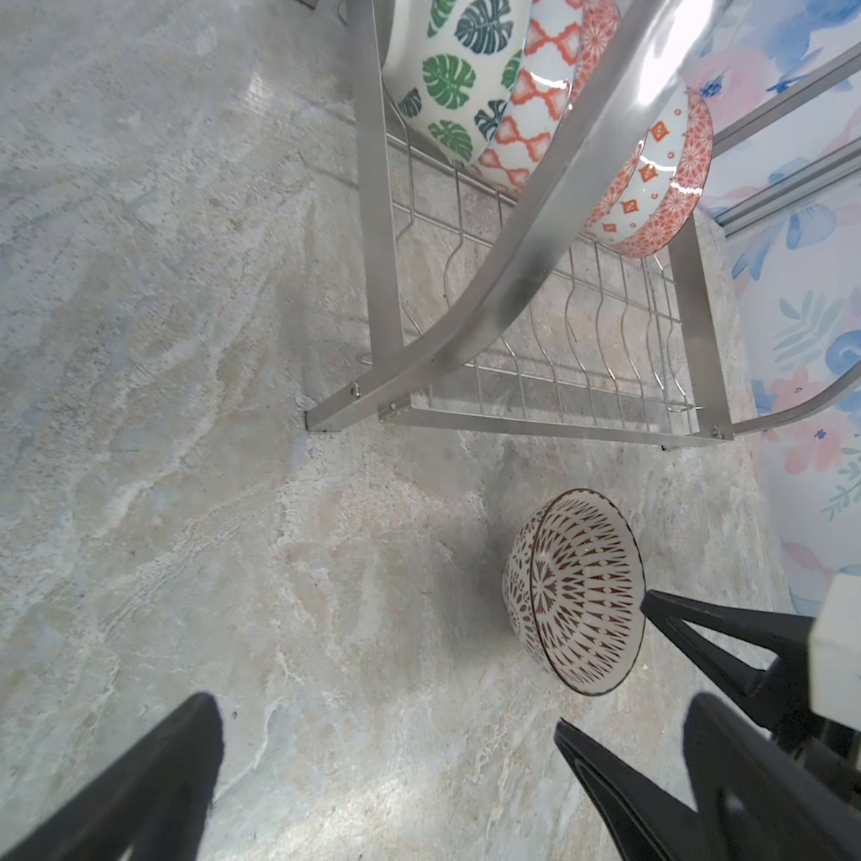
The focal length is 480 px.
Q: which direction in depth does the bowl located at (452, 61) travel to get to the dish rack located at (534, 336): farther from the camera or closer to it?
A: Farther
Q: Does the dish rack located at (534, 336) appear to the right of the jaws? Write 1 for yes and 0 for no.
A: 1
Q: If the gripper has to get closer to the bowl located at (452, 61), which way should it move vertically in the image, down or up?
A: Up
